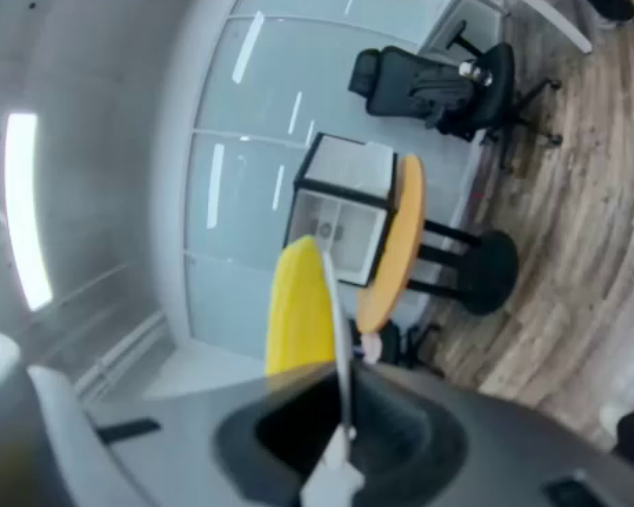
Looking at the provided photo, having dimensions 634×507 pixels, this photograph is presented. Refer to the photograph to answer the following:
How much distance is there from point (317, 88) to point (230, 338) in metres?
2.481

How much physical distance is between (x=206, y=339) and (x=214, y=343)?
115 mm

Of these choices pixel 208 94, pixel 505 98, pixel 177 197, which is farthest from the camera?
pixel 177 197

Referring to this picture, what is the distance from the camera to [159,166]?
1692 mm

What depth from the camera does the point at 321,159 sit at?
0.938m

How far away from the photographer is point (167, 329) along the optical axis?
230.0cm

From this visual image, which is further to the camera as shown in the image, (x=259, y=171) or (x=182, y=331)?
(x=182, y=331)

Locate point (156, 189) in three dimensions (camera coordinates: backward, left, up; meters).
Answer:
(-1.767, 1.572, 0.628)

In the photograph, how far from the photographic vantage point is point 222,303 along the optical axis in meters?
2.023

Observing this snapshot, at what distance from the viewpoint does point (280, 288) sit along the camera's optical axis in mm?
138

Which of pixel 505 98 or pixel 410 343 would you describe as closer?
pixel 505 98

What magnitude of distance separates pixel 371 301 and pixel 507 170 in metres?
1.191

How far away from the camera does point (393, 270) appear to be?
73.9 cm

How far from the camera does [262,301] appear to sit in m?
1.927

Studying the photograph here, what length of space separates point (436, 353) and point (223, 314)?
201.6 centimetres

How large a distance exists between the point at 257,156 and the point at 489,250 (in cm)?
173.8

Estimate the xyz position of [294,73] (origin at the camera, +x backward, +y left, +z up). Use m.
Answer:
(-1.296, 0.203, 1.340)

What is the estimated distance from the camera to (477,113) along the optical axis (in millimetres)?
747

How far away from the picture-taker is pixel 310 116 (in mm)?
1377

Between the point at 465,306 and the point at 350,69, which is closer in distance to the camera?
the point at 465,306

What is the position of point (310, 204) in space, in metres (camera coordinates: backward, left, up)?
(-1.126, 0.036, 0.267)

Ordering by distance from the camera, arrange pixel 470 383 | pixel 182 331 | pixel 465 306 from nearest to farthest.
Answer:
pixel 470 383
pixel 465 306
pixel 182 331

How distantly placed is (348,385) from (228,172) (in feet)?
6.019
